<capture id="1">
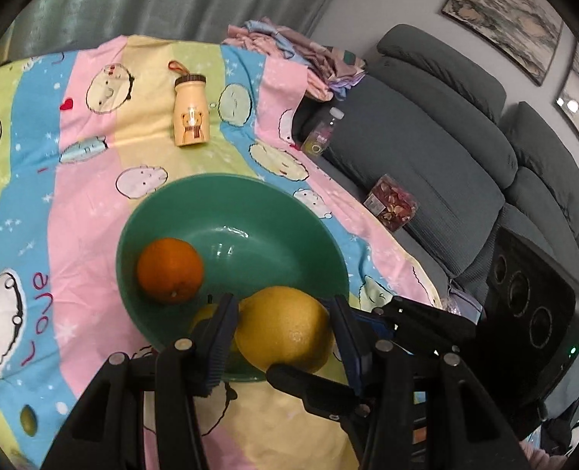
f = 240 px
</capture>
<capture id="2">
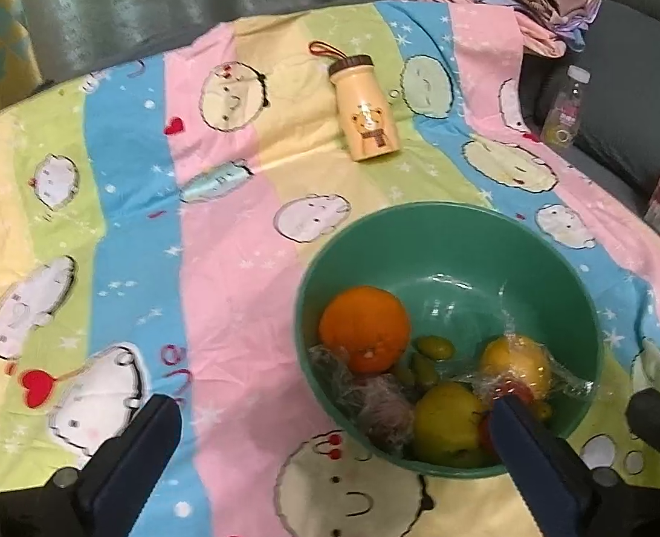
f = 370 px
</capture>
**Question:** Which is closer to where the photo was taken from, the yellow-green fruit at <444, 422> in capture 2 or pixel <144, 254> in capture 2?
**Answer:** the yellow-green fruit at <444, 422> in capture 2

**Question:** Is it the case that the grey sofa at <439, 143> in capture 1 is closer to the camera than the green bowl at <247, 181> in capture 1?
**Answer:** no

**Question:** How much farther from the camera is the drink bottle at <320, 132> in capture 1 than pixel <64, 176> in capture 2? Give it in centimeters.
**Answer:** 20.8 centimetres

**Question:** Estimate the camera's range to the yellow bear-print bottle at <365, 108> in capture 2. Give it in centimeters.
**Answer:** 44.4 centimetres

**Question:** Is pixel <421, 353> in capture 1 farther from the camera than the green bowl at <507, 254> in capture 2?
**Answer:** no

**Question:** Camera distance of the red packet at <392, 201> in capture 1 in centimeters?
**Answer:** 54.4 centimetres

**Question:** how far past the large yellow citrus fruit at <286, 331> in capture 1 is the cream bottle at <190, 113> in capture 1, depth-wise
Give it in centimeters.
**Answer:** 25.2 centimetres

